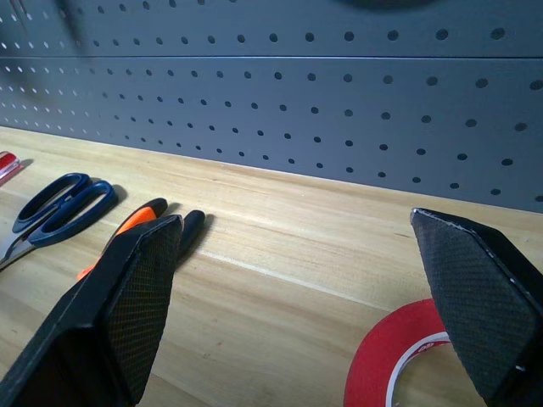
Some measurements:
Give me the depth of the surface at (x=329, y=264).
22 centimeters
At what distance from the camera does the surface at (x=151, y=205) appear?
27 centimeters
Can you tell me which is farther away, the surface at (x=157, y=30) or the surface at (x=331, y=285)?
the surface at (x=157, y=30)
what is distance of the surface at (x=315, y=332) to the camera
19 centimeters
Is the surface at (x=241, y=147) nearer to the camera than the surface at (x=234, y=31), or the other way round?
the surface at (x=234, y=31)
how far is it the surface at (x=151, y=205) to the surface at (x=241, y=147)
9 centimeters
